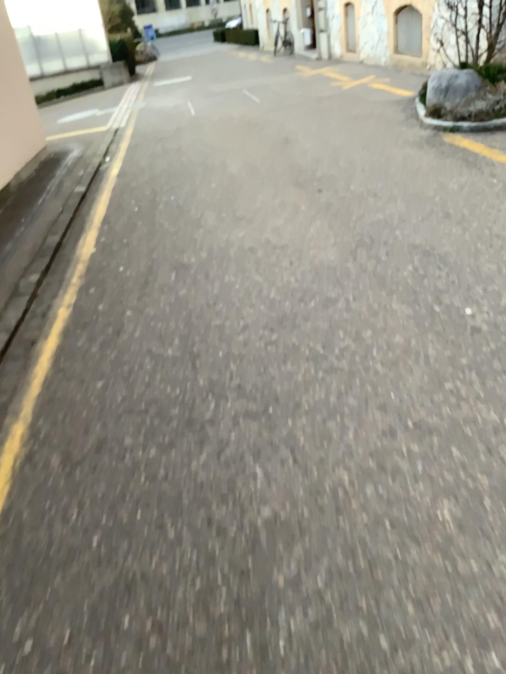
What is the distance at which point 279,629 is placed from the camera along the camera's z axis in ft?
4.44

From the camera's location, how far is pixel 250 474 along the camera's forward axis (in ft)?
6.00

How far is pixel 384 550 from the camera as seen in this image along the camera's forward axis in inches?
58.9

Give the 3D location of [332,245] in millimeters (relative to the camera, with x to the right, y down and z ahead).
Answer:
(486, -514, 3434)

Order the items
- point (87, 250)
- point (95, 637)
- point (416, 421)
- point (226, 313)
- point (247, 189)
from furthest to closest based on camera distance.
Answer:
point (247, 189) > point (87, 250) > point (226, 313) > point (416, 421) > point (95, 637)

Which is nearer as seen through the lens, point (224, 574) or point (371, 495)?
point (224, 574)

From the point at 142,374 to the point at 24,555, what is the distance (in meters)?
0.95

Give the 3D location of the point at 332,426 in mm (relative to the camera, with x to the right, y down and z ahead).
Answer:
(279, 337, 1973)

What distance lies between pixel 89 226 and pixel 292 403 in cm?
307

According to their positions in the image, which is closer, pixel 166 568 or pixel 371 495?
pixel 166 568

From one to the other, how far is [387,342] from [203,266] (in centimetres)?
146

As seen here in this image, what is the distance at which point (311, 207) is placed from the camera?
4.09 metres

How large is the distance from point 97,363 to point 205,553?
128 cm

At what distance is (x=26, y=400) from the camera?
2469 millimetres

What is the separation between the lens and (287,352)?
2430 mm

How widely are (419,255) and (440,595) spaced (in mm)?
2079

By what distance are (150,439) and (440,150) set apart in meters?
3.95

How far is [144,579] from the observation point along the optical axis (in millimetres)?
1540

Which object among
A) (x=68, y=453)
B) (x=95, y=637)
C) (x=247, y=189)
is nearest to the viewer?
(x=95, y=637)

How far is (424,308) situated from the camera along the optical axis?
8.48 ft

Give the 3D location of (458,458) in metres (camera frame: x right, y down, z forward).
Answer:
(0.63, 0.39, 1.74)

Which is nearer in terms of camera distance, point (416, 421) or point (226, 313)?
point (416, 421)

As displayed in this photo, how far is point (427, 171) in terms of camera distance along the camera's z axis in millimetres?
4402
